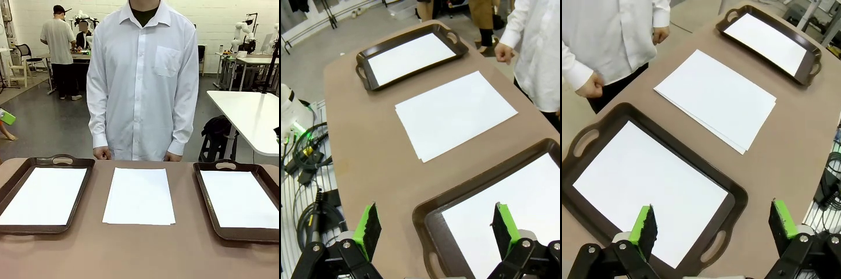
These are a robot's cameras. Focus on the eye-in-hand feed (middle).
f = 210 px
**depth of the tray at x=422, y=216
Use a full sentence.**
The estimated depth of the tray at x=422, y=216 from the camera is 0.435 m.

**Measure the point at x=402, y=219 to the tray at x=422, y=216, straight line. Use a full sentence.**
The distance from the point at x=402, y=219 to the tray at x=422, y=216 is 0.051 m.

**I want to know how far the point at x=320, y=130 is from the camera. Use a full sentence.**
Looking through the camera, the point at x=320, y=130 is about 0.856 m away.

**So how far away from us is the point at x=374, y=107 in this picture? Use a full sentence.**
The picture puts the point at x=374, y=107 at a depth of 0.662 m.

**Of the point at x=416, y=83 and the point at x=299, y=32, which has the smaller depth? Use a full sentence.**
Between the point at x=416, y=83 and the point at x=299, y=32, the one more in the foreground is the point at x=416, y=83.

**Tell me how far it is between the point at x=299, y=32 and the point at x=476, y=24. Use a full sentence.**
Between the point at x=299, y=32 and the point at x=476, y=24, the distance is 3.482 m.

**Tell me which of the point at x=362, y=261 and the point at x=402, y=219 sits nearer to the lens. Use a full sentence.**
Between the point at x=402, y=219 and the point at x=362, y=261, the nearer to the camera turns out to be the point at x=362, y=261.

